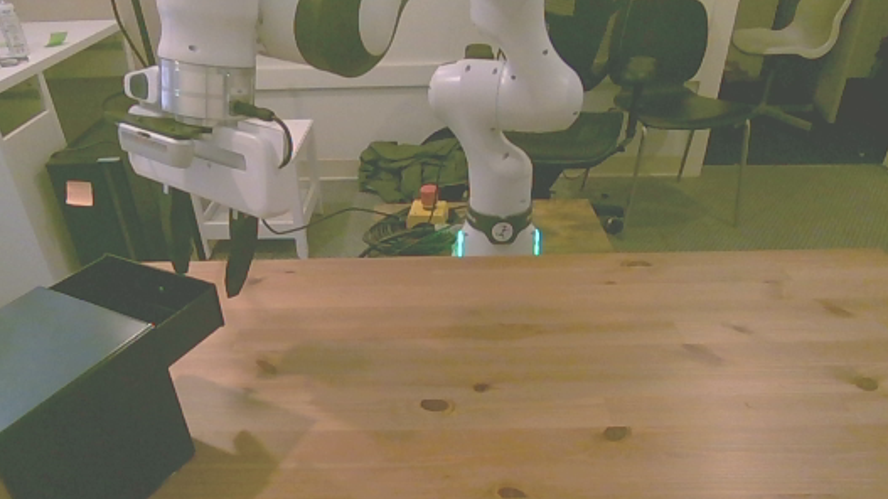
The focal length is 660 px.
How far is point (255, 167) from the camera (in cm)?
58.5
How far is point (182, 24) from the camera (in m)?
0.556
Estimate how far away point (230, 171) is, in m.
0.603
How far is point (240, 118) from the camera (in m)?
0.598
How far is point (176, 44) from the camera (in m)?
0.563
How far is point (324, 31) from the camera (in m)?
0.571
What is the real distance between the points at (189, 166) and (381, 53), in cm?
21.0
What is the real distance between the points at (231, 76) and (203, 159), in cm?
8.3
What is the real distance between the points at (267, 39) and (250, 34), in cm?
3.6
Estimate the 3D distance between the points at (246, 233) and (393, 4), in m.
0.251
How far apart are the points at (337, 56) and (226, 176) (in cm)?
14.7
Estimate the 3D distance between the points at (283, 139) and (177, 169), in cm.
13.2
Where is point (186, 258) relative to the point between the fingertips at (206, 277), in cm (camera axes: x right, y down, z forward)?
-2.8, -2.1, 2.2
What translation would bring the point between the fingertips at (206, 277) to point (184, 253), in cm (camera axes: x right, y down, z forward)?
-2.9, -2.6, 1.7
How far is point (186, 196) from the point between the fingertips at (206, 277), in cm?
8.6
